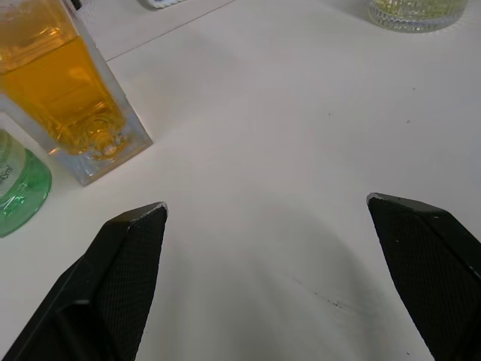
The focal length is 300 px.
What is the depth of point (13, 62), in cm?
12.5
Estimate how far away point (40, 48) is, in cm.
12.9
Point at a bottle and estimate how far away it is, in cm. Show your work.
Location: (57, 77)
Edge pixels: (21, 107), (102, 59)
Size in pixels = sqrt((102 - 21)^2 + (107 - 59)^2) = 94 px
Physical size ≈ 4.5 cm
Depth = focal length * physical size / size in pixels = 300 * 4.5 / 94 = 14.4 cm
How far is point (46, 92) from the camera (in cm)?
13.9
